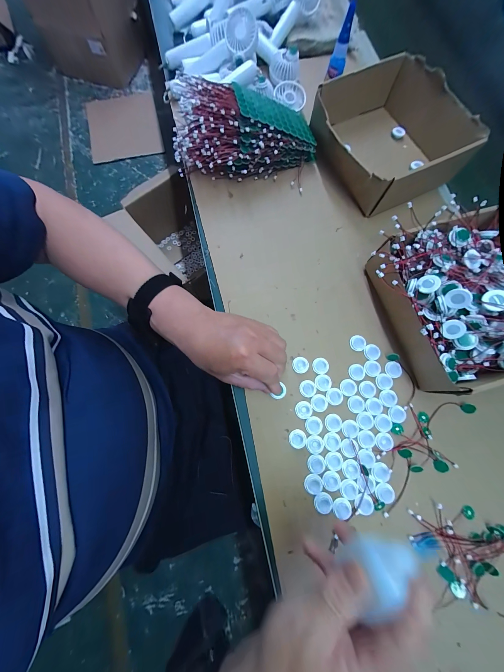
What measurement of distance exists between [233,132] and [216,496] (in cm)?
59.0

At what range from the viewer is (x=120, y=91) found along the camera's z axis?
4.641 feet

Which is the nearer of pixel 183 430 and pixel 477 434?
pixel 477 434

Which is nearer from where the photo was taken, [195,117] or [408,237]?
[408,237]

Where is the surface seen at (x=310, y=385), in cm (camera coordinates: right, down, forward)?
(8.1, 6.9, 31.1)

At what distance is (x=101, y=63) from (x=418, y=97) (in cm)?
210.9

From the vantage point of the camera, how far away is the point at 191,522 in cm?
40.3

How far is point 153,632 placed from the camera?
78.3cm

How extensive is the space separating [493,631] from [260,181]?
66.6 centimetres

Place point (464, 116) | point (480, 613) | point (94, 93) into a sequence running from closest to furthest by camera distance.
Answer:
1. point (480, 613)
2. point (464, 116)
3. point (94, 93)

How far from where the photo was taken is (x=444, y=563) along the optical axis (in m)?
0.262

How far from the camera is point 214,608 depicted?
22.7 cm

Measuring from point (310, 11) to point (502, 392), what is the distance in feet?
2.515

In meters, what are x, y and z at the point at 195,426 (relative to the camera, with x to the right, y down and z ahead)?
(-0.105, 0.168, 0.417)

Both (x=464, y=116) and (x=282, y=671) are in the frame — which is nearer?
(x=282, y=671)

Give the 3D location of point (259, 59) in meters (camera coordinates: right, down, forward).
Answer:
(0.015, -0.560, 0.452)

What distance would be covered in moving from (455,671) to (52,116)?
2.645m

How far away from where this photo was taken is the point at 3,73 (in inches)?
54.33

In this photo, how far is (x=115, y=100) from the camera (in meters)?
1.392

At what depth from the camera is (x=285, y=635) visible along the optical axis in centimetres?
16.6

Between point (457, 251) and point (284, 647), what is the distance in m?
0.414

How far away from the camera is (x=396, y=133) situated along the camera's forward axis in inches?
16.02

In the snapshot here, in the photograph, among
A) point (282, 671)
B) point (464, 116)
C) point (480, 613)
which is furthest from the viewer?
point (464, 116)
